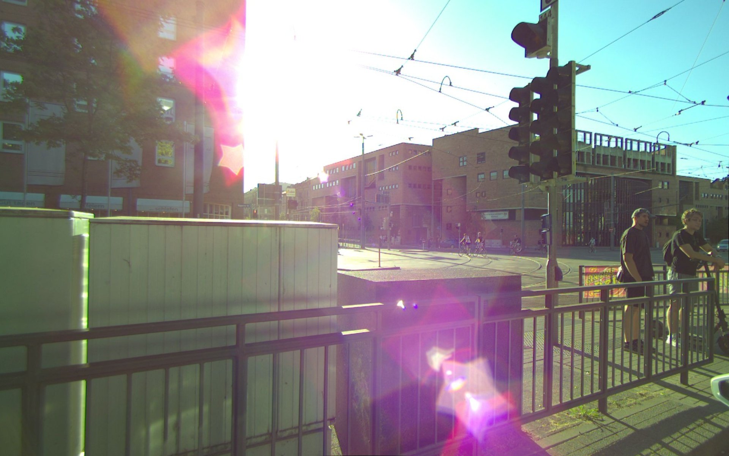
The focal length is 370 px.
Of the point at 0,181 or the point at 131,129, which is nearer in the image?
the point at 131,129

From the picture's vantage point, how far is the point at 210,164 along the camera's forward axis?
87.4ft

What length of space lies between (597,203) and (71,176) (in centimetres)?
7188

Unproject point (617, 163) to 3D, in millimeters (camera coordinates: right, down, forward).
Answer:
(47489, -12230, 70904)

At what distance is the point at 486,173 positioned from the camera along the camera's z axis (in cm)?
6735

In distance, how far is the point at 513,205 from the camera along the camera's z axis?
208 feet

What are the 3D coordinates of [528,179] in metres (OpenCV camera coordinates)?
(2.27, -0.70, 5.26)

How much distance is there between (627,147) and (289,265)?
77338 millimetres

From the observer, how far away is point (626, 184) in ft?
220

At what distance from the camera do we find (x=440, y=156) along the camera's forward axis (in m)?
75.6

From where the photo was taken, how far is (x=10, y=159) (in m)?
21.4

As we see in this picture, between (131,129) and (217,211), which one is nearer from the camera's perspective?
(131,129)

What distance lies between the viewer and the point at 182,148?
848 inches

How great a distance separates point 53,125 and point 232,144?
14519 mm

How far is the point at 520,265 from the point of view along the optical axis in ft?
62.4

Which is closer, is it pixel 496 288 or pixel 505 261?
pixel 496 288

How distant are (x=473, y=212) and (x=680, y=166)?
36.7m

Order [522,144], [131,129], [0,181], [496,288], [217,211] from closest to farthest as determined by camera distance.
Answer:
1. [522,144]
2. [496,288]
3. [131,129]
4. [0,181]
5. [217,211]

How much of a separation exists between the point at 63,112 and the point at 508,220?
62.5 metres

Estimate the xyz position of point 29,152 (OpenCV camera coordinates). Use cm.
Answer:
(-1651, -367, 1826)

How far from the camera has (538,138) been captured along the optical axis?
5.02 meters

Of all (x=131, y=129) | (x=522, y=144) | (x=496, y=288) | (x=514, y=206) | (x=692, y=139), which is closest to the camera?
(x=522, y=144)

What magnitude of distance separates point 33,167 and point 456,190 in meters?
64.8
